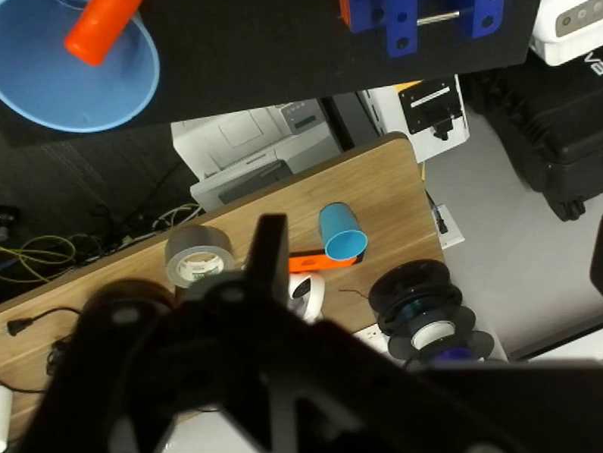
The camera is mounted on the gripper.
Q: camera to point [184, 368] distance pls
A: Around 105 millimetres.
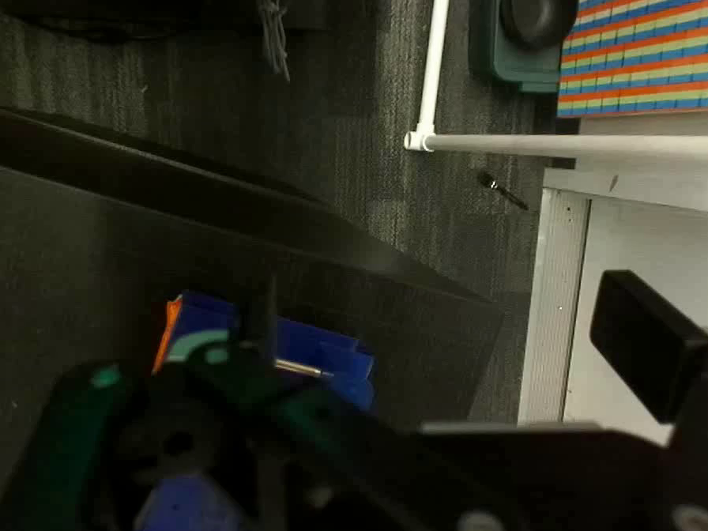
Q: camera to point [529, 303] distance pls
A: Around 1546 millimetres.
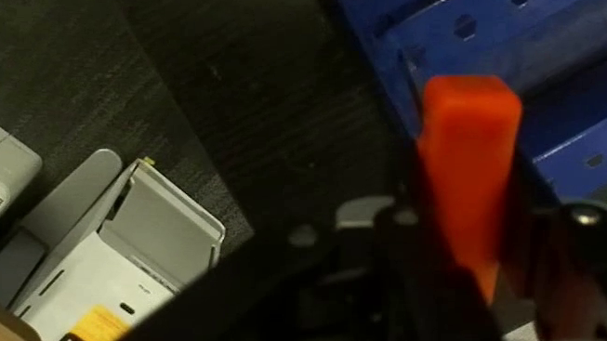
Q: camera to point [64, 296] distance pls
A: Around 1052 millimetres.
